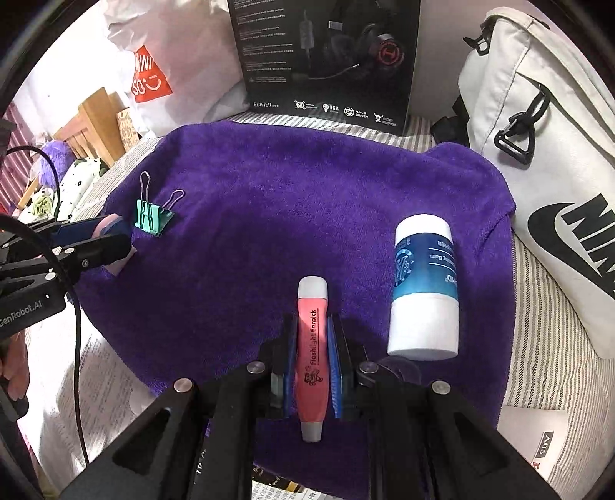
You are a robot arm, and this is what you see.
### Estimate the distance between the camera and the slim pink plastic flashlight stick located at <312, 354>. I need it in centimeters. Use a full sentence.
Looking through the camera, the slim pink plastic flashlight stick located at <312, 354> is about 10.5 centimetres away.

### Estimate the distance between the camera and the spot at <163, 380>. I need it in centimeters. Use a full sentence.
Looking through the camera, the spot at <163, 380> is about 11.2 centimetres away.

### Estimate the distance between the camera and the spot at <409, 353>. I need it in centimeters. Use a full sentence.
Looking through the camera, the spot at <409, 353> is about 9.6 centimetres away.

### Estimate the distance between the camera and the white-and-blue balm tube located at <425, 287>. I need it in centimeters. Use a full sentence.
Looking through the camera, the white-and-blue balm tube located at <425, 287> is about 10.0 centimetres away.

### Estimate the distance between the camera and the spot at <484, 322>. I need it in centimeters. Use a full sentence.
Looking through the camera, the spot at <484, 322> is about 10.3 centimetres away.

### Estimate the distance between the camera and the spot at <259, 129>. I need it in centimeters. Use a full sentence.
Looking through the camera, the spot at <259, 129> is about 18.6 centimetres away.

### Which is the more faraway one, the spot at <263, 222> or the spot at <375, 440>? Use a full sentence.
Of the pair the spot at <263, 222> and the spot at <375, 440>, the one farther out is the spot at <263, 222>.

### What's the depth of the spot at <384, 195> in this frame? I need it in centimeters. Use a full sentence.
The photo places the spot at <384, 195> at a depth of 16.9 centimetres.

